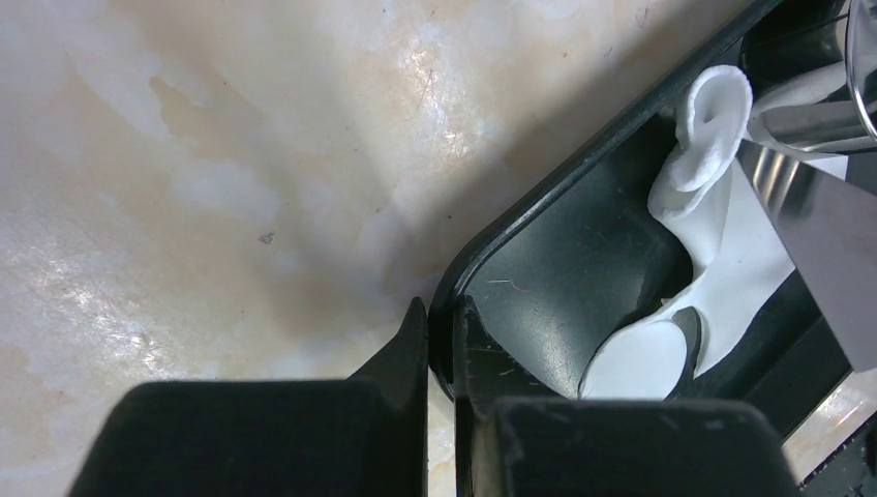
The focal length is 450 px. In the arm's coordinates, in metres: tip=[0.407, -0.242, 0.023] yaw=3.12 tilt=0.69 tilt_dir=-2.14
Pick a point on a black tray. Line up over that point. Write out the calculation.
Black tray: pixel (574, 264)
Going straight down, the gripper lands at: (445, 306)
Gap right in the picture ≈ 0.056 m
Gap up in the picture ≈ 0.005 m
Picture right, in the arm's axes = (cos(yaw), sin(yaw)) = (cos(3.12), sin(3.12)) = (-1.000, 0.022)
Picture up, in the arm's axes = (-sin(yaw), cos(yaw)) = (-0.022, -1.000)
Move = gap right * picture right + gap up * picture up = 0.056 * (-1.000, 0.022) + 0.005 * (-0.022, -1.000) = (-0.056, -0.004) m
Goal = tip + move = (0.407, -0.242) + (-0.056, -0.004) = (0.351, -0.246) m
Length of the move = sqrt((-0.056)^2 + (-0.004)^2) = 0.056 m
Already lined up (within 0.02 m)? 0.056 >= 0.02, so no
